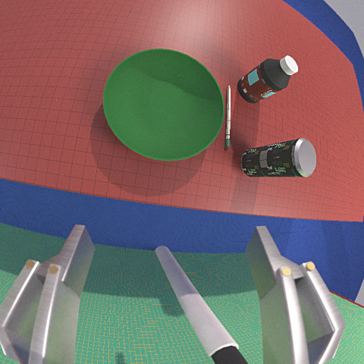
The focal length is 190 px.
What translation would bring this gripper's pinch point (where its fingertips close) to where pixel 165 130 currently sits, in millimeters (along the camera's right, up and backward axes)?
(-19, 113, -192)

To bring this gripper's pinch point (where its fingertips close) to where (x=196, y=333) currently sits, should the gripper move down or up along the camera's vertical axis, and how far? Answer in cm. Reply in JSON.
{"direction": "down", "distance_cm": 37.5}

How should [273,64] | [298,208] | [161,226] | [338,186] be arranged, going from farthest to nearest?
1. [161,226]
2. [338,186]
3. [298,208]
4. [273,64]

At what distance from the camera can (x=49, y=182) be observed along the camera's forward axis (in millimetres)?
244

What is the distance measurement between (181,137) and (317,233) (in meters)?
1.90

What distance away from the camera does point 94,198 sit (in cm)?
94.3

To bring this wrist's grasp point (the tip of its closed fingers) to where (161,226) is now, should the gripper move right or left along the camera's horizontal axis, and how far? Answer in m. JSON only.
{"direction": "left", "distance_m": 0.106}

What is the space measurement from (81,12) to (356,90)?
41.44 inches

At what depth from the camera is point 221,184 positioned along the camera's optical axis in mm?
328

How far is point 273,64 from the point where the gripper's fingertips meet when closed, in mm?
308

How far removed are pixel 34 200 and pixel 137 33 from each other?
999 millimetres

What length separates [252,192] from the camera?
1.145 ft

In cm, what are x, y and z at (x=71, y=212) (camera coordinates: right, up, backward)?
(-59.3, -16.4, -90.5)

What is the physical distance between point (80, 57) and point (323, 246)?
7.577ft

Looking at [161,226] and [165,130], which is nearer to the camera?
[165,130]

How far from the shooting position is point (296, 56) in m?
0.41

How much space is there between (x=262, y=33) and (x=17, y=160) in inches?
24.20

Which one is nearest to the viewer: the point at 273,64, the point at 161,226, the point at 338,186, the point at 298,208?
the point at 273,64

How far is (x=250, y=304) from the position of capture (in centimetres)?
57.4

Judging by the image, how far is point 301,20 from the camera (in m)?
0.44

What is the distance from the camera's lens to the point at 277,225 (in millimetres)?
1322

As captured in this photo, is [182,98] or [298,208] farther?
[298,208]

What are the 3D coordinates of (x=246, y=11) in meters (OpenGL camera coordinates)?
(0.189, 0.462, -0.356)

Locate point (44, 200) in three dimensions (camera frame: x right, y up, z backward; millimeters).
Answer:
(-751, -103, -855)

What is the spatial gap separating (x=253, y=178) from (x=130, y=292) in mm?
539

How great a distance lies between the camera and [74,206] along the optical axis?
91.0 cm
